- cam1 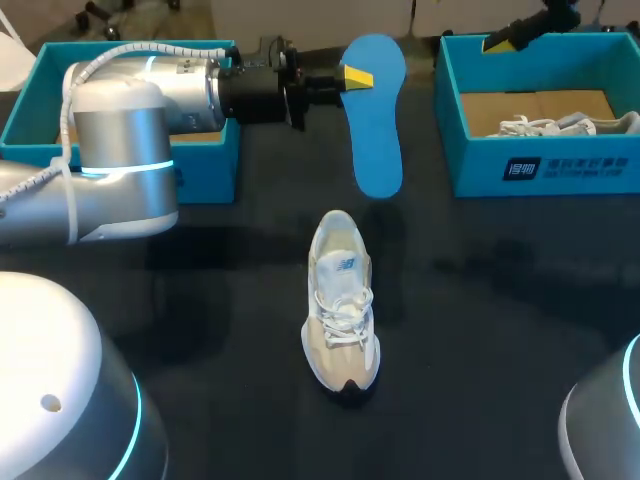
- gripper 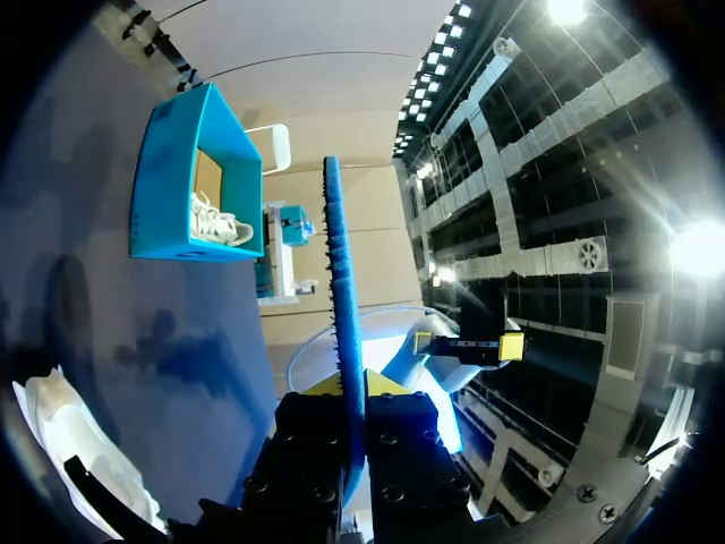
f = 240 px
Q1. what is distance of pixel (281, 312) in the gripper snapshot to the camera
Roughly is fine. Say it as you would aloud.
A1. two hundred seventeen centimetres

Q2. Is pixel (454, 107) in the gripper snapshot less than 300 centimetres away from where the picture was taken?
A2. no

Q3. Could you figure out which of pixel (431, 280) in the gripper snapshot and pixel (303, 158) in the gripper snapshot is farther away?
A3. pixel (431, 280) in the gripper snapshot

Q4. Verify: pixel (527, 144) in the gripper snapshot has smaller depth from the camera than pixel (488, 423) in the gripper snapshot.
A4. yes

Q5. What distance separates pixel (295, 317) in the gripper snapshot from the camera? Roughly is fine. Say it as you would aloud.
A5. two hundred seventeen centimetres

